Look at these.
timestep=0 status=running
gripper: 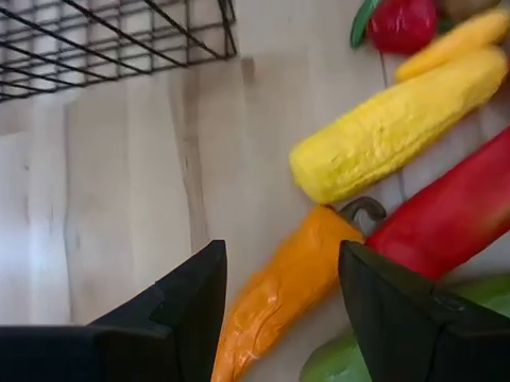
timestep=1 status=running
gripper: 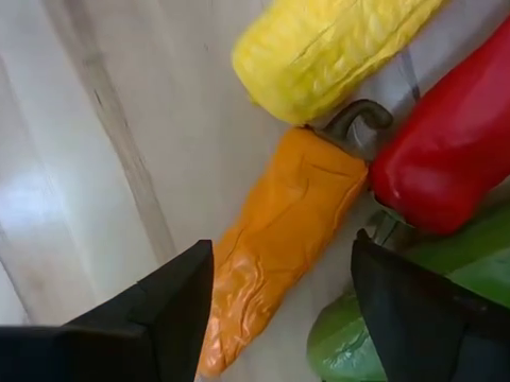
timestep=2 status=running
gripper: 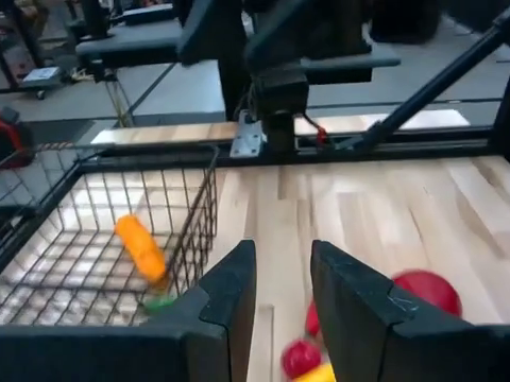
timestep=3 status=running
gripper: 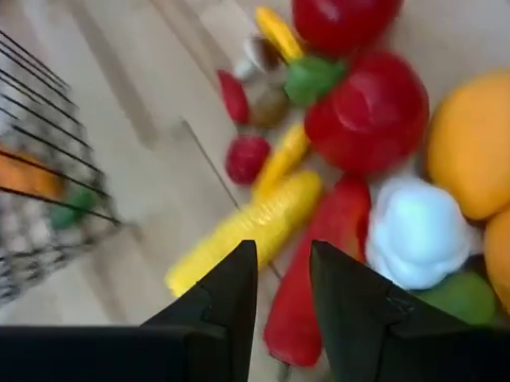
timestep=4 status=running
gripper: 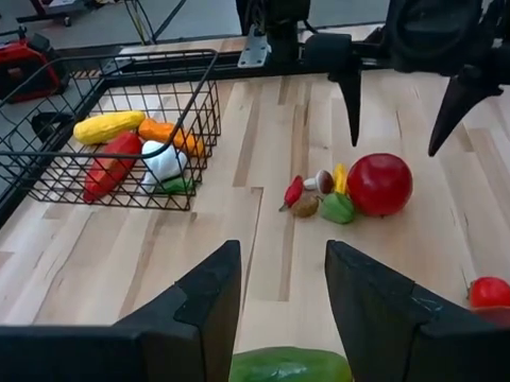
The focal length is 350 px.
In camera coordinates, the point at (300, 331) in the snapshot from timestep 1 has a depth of 16 cm.
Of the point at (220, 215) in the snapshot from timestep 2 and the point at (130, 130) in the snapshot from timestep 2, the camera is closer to the point at (220, 215) in the snapshot from timestep 2.
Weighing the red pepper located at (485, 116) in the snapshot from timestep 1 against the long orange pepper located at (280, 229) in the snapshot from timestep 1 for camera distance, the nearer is the red pepper.
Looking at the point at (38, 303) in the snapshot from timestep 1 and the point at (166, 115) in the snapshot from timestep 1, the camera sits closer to the point at (166, 115) in the snapshot from timestep 1.
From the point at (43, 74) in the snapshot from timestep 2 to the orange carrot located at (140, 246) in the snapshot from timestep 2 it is 392 cm.
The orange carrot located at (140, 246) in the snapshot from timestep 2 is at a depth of 41 cm.
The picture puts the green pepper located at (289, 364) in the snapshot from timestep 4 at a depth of 27 cm.
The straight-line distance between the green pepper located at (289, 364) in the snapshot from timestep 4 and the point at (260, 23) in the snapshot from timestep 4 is 54 cm.
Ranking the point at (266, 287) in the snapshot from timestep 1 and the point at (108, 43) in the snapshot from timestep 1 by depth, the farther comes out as the point at (108, 43) in the snapshot from timestep 1.
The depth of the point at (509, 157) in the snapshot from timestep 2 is 54 cm.
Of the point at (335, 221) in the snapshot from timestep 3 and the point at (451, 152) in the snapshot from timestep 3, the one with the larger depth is the point at (335, 221) in the snapshot from timestep 3.
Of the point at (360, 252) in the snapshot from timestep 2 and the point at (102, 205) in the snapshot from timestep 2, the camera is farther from the point at (102, 205) in the snapshot from timestep 2.
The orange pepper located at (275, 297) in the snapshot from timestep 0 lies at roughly 17 cm from the camera.
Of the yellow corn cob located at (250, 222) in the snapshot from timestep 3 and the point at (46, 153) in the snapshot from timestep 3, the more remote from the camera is the point at (46, 153) in the snapshot from timestep 3.
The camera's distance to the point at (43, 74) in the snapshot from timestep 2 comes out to 350 cm.
